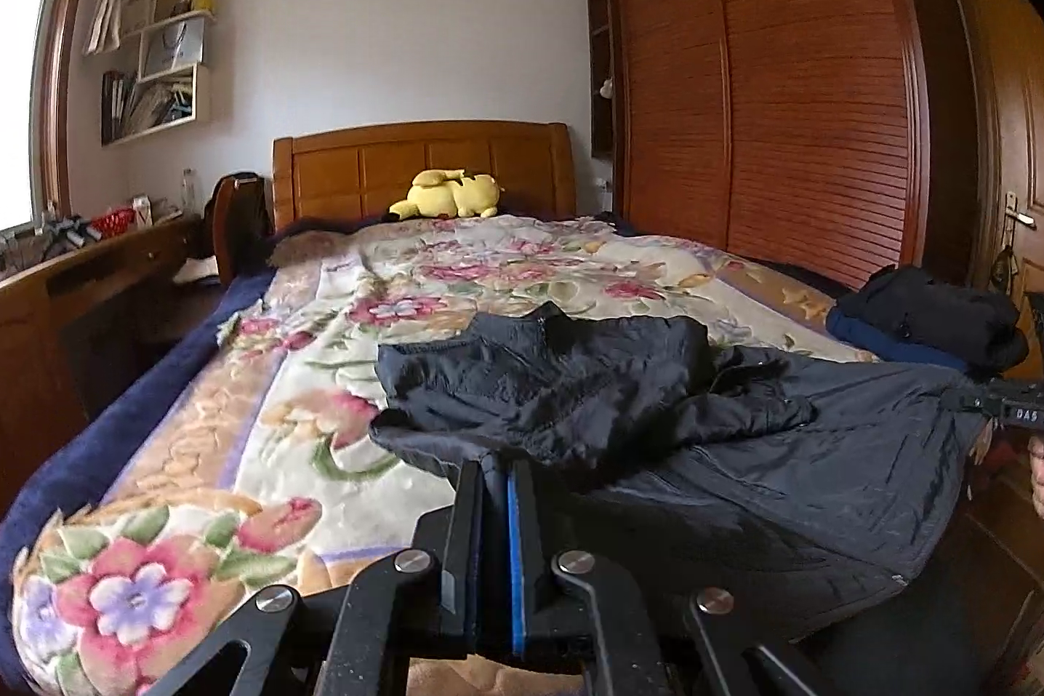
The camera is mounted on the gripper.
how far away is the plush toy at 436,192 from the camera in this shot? Depth: 1.72 metres.
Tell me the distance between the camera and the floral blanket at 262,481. Approximately 0.40 metres.
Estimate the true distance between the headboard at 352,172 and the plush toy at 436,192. Straight line: 0.44 metres.
